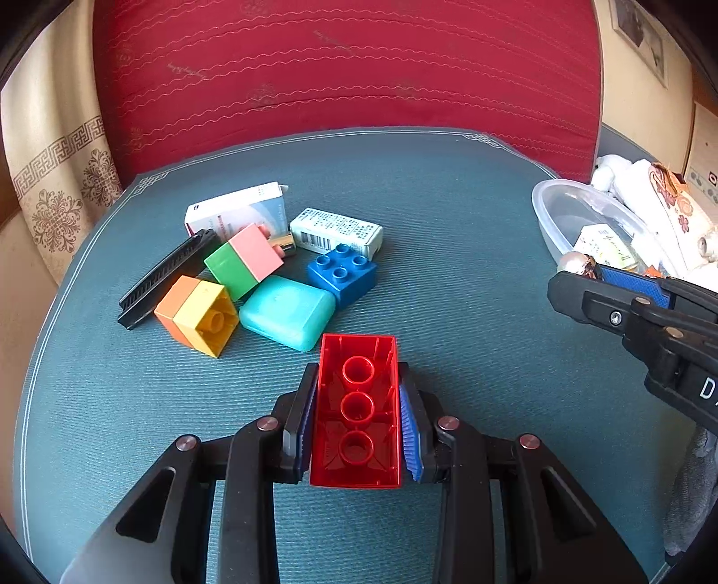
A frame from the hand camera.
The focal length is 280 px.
How far off is the point at (479, 160) from whoever took this picture? Give it in meters.
roughly 0.356 meters
Along the viewing direction, how far away is the point at (406, 387)? Give it in meters.
roughly 0.098 meters
If I'm looking through this camera, how far away is the point at (378, 477)? Give it in meters.
roughly 0.085 meters
